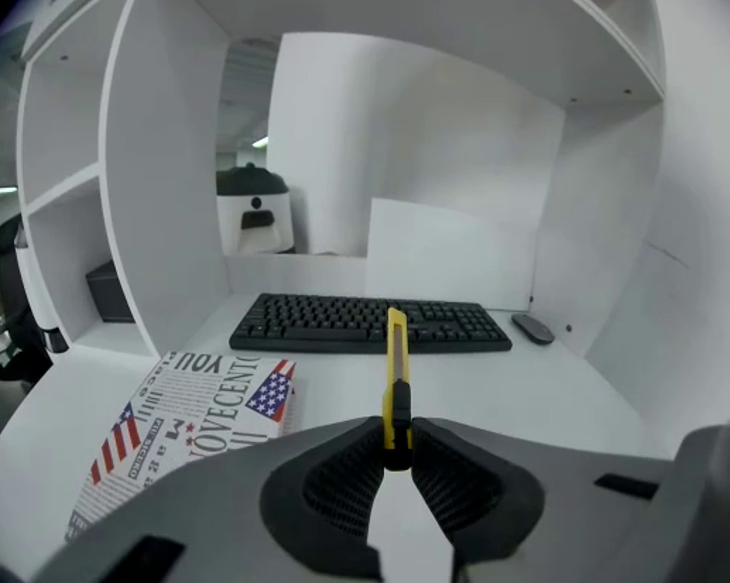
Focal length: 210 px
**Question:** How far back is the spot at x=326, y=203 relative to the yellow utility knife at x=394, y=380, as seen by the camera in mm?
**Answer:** 944 mm

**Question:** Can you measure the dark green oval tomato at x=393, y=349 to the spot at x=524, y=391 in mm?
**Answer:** I don't see a dark green oval tomato.

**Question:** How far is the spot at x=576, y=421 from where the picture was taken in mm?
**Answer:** 162 mm

